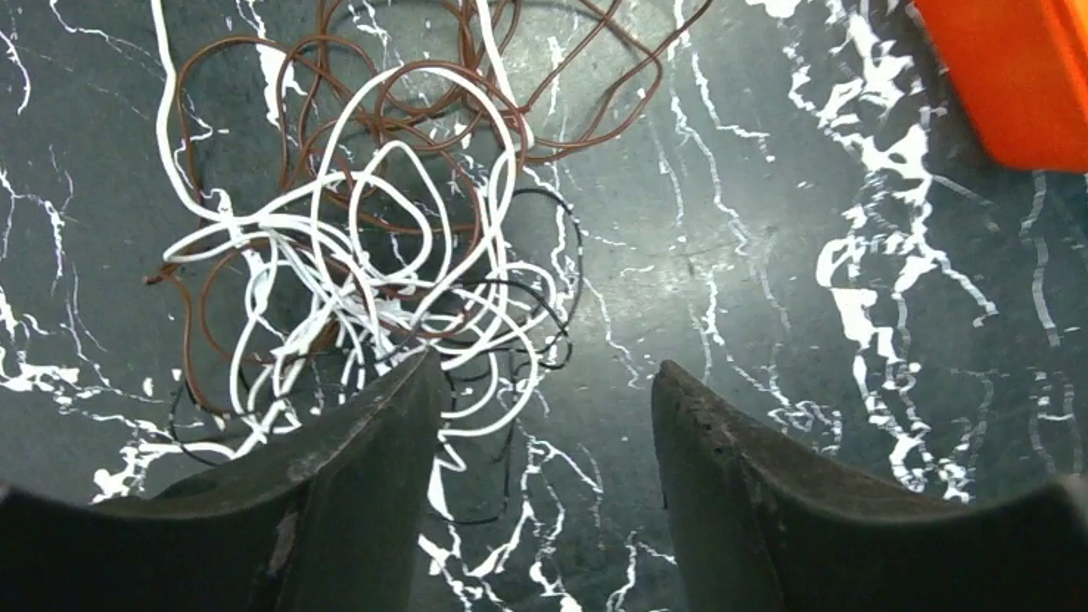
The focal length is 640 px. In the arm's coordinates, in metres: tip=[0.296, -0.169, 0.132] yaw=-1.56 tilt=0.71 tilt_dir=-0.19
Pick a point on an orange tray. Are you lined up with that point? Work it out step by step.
Orange tray: at (1051, 2)
Where the gripper would land if lowered straight down: (498, 280)
Offset right in the picture ≈ 0.180 m
Offset up in the picture ≈ 0.100 m
Picture right, in the arm's axes = (cos(yaw), sin(yaw)) = (cos(-1.56), sin(-1.56)) = (0.011, -1.000)
Picture up, in the arm's axes = (-sin(yaw), cos(yaw)) = (1.000, 0.011)
Move = offset right × picture right + offset up × picture up = 0.180 × (0.011, -1.000) + 0.100 × (1.000, 0.011) = (0.102, -0.179) m
New position = tip + move = (0.296, -0.169) + (0.102, -0.179) = (0.398, -0.348) m
Length of the move = √(0.102² + (-0.179)²) = 0.206 m
Lined up (within 0.02 m)? 0.206 ≥ 0.02, so no
